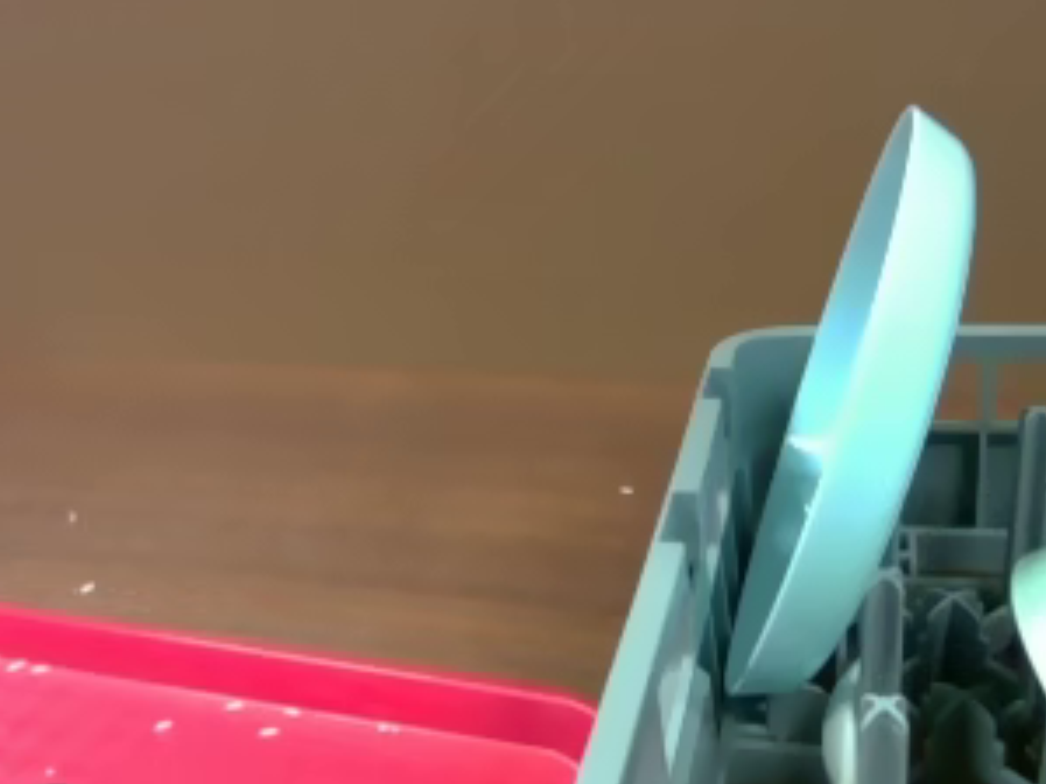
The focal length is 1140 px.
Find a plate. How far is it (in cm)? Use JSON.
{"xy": [862, 404], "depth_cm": 26.8}
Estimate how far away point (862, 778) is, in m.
0.247
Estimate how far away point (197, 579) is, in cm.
50.1
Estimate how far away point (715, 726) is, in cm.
34.1
